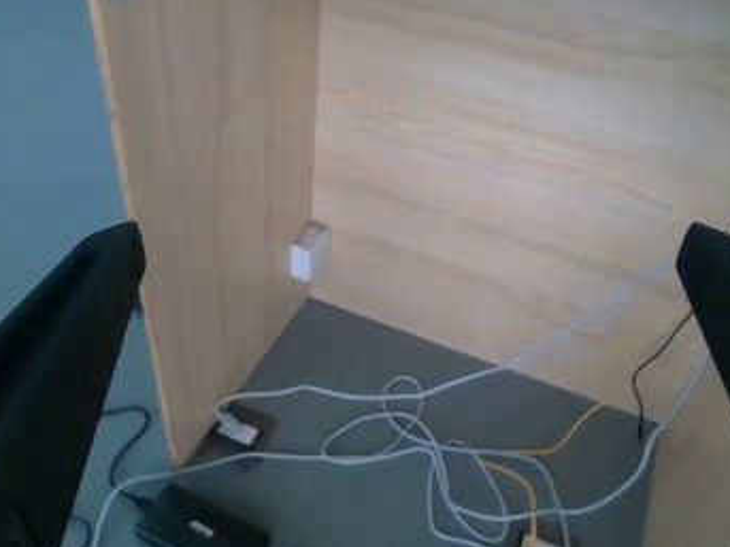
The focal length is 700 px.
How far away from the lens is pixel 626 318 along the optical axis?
118.1cm

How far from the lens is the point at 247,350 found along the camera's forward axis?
4.126 ft

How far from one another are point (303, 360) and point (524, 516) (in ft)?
1.571

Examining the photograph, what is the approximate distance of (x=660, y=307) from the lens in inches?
44.84

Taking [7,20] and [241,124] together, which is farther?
[7,20]

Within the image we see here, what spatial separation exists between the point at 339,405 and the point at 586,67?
70.3 cm

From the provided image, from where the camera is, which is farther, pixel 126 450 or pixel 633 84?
pixel 126 450

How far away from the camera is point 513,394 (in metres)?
1.297

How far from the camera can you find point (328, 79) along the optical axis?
110.7 centimetres

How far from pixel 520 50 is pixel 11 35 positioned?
1.777 meters

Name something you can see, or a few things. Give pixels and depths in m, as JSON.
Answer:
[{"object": "black power adapter", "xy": [203, 535], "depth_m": 1.063}]

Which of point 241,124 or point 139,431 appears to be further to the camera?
point 139,431

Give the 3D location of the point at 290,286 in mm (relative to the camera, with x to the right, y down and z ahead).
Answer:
(-142, 24, 1331)

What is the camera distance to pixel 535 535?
1.120 metres

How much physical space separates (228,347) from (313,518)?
30.9cm

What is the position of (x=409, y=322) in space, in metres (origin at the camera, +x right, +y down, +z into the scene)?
(0.086, 0.096, 1.380)

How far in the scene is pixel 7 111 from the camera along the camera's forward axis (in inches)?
74.59

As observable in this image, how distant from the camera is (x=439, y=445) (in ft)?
4.011
